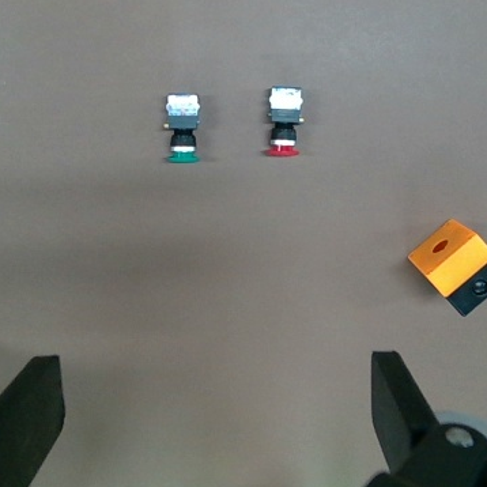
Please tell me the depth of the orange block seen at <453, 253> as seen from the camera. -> 565 mm
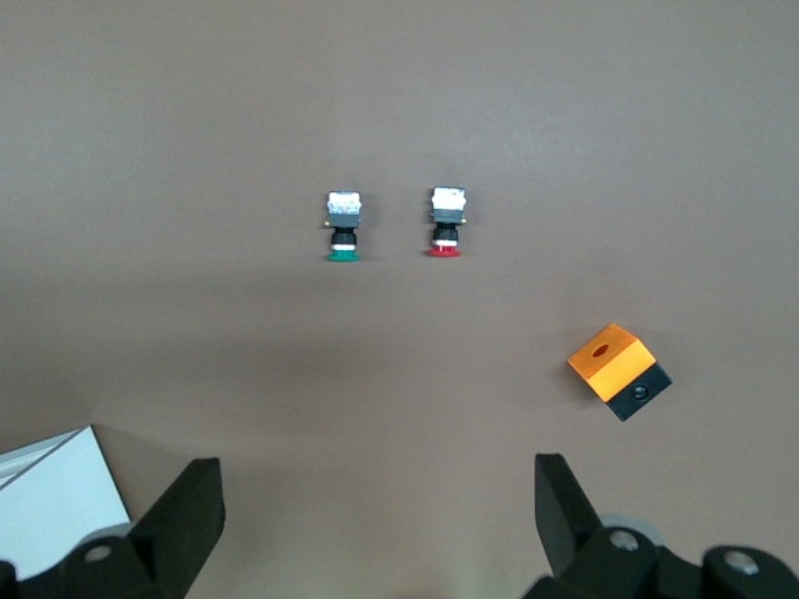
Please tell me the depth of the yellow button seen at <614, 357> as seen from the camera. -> 567 mm
